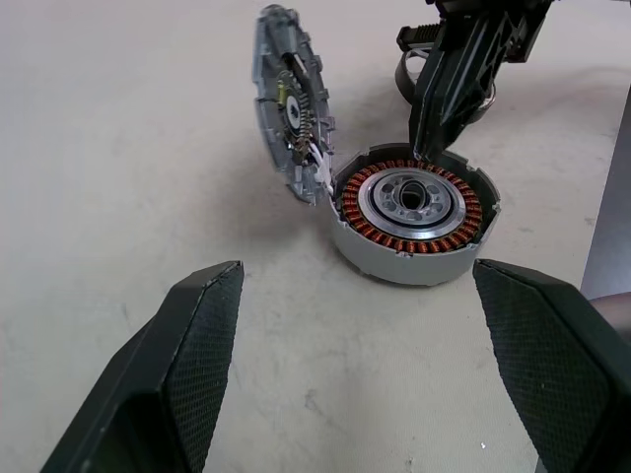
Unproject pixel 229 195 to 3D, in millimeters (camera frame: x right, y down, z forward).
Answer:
(-52, -27, 233)

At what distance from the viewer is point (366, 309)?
0.601 feet

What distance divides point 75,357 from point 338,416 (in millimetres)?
115

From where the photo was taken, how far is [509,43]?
0.585ft

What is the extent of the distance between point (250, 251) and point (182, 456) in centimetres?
14.7

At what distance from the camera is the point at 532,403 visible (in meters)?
0.08

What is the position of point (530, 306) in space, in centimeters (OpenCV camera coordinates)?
(4.2, 1.3, 7.7)

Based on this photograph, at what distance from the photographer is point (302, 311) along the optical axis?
183 mm

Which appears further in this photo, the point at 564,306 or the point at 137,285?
the point at 137,285

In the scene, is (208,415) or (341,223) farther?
(341,223)

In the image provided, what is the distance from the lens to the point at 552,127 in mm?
278

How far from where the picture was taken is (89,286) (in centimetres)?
19.2

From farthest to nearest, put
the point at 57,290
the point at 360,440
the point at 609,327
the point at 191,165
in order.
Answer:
the point at 191,165 → the point at 57,290 → the point at 360,440 → the point at 609,327

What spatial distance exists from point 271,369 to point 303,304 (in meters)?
0.03

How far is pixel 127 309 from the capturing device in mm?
183

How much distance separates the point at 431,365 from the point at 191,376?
0.12 m

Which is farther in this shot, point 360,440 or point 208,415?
point 360,440

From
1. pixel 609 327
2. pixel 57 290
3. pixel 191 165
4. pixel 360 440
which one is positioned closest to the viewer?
pixel 609 327

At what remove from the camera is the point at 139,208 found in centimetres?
22.6

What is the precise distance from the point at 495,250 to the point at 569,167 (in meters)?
0.10

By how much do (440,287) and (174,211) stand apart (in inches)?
5.98

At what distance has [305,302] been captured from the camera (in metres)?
0.19

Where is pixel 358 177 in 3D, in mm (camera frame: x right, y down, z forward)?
(23, -34, 209)
